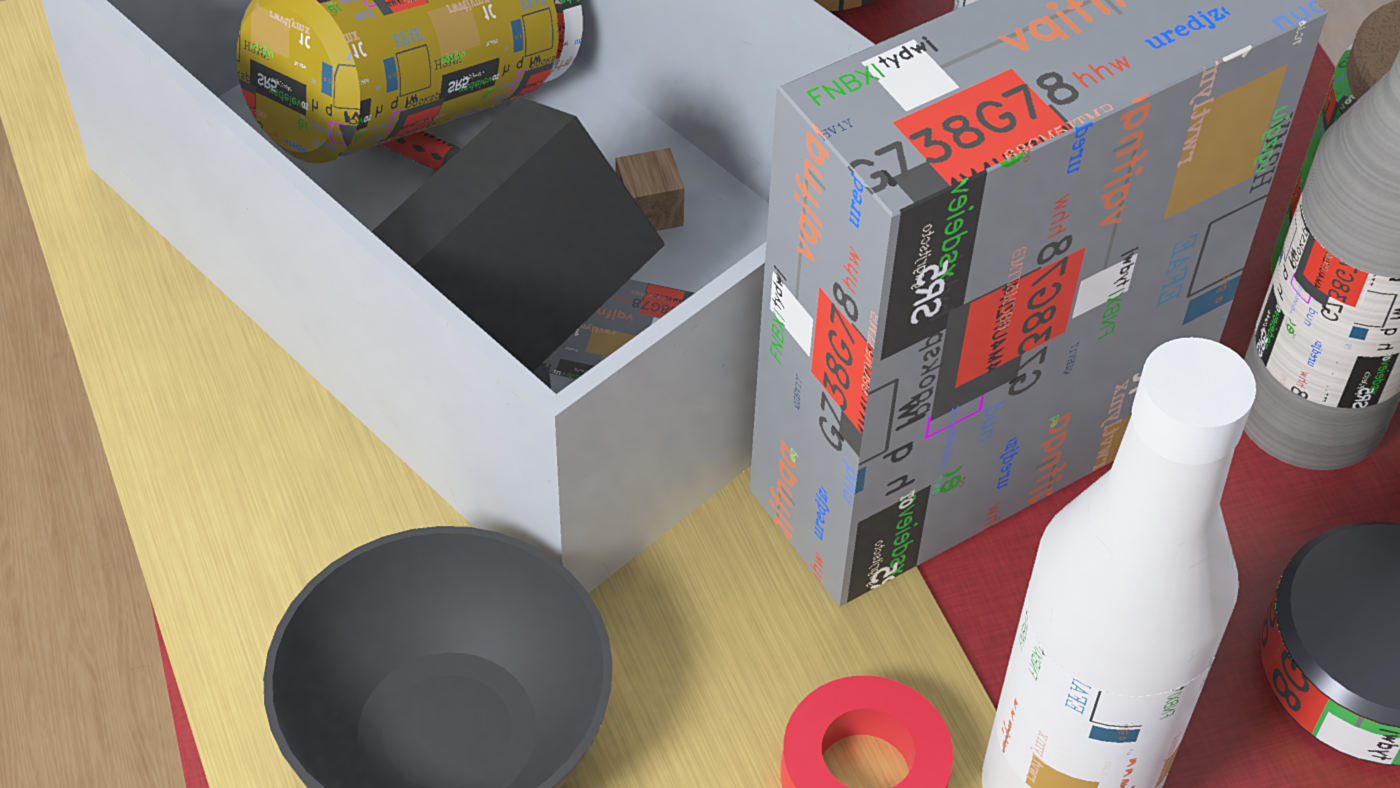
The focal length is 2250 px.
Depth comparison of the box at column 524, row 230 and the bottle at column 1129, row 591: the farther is the box.
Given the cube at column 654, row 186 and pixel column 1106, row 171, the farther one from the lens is the cube at column 654, row 186.
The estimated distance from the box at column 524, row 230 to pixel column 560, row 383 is 9.3 cm.
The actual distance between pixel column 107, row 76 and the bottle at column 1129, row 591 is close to 45.1 cm.
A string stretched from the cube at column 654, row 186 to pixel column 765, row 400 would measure 14.7 cm.
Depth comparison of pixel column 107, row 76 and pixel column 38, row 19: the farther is pixel column 38, row 19.
